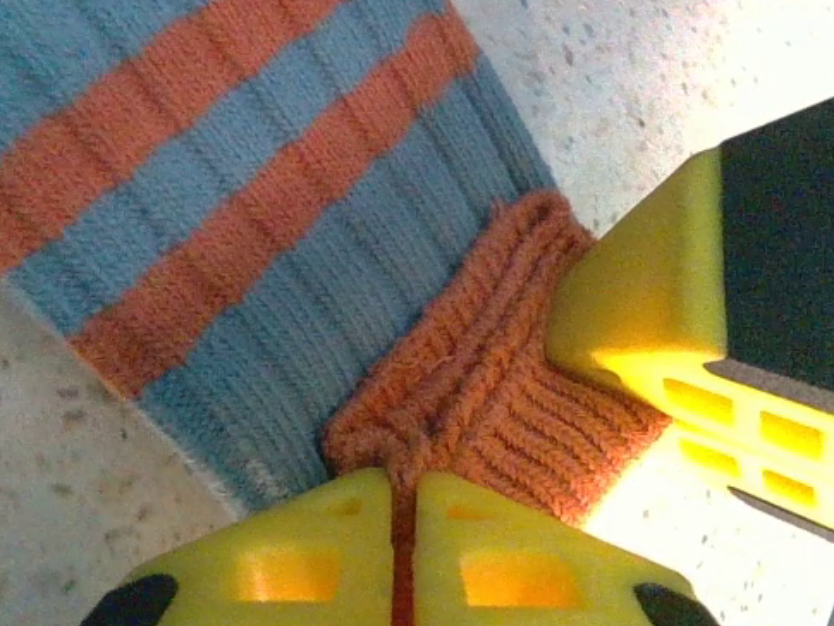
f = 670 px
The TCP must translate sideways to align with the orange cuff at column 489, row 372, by 0.013 m right.
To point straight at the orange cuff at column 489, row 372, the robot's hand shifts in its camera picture up.
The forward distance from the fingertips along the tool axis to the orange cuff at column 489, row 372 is 0.017 m.
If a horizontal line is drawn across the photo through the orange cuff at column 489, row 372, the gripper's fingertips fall below it.
